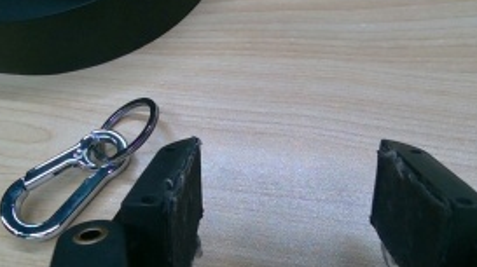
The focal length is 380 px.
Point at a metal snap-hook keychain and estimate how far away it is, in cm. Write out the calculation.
Location: (84, 157)
Endpoints: (13, 232), (146, 98)
Span in the image = √((146 - 13)² + (232 - 98)²) = 189 px
Actual span ≈ 6.7 cm
Depth = focal length · actual span / span in the image = 380 · 6.7 / 189 = 13.5 cm
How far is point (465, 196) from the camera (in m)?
0.071
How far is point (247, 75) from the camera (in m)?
0.160
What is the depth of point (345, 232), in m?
0.122
